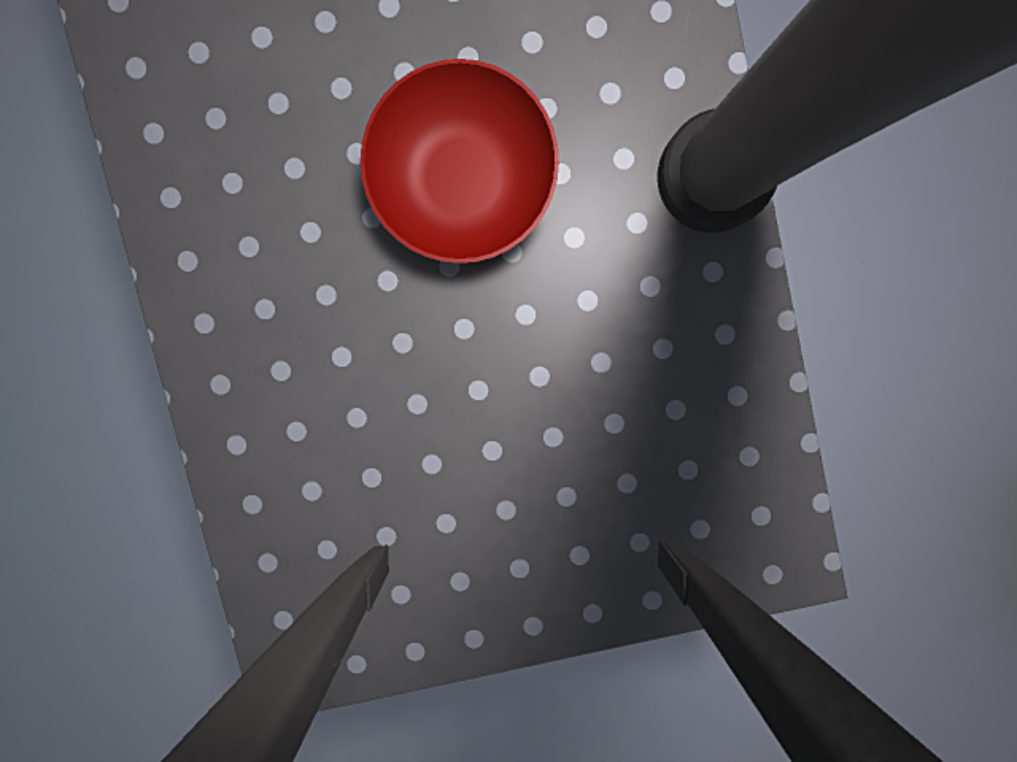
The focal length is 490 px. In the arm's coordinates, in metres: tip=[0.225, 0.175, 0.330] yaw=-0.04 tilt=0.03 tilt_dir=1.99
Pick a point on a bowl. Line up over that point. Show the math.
Bowl: at (460, 161)
Spot straight below the gripper: (516, 426)
Error right in the picture ≈ -0.041 m
Error up in the picture ≈ 0.214 m
Picture right, in the arm's axes = (cos(yaw), sin(yaw)) = (cos(-0.04), sin(-0.04)) = (0.999, -0.040)
Picture up, in the arm's axes = (-sin(yaw), cos(yaw)) = (0.040, 0.999)
Move = error right · picture right + error up · picture up = -0.041 · (0.999, -0.040) + 0.214 · (0.040, 0.999) = (-0.032, 0.215) m
Goal = tip + move = (0.225, 0.175) + (-0.032, 0.215) = (0.193, 0.390) m
Length of the move = √((-0.032)² + 0.215²) = 0.217 m
Lined up already (within 0.02 m)? 0.217 ≥ 0.02, so no
